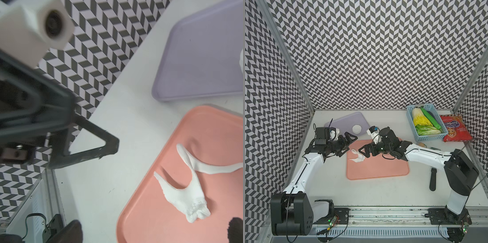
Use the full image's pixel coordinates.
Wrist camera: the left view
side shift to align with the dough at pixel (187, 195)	Right by 6 cm
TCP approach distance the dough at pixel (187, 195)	10 cm
